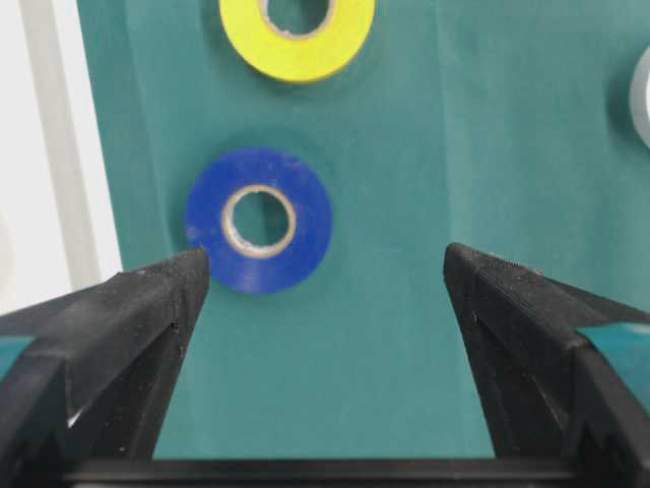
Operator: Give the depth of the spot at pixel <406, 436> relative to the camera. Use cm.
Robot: The spot at pixel <406, 436> sits about 36.2 cm away.
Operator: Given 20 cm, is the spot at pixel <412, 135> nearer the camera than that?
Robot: No
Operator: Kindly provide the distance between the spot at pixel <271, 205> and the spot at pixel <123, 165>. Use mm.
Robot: About 81 mm, straight-line.
